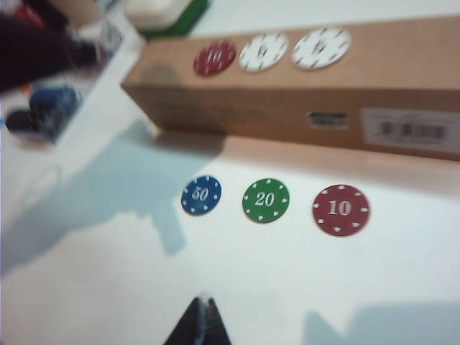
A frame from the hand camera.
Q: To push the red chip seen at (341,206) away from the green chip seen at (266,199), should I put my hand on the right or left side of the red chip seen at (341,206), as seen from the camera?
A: left
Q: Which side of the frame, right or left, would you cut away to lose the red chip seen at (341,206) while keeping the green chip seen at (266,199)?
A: right
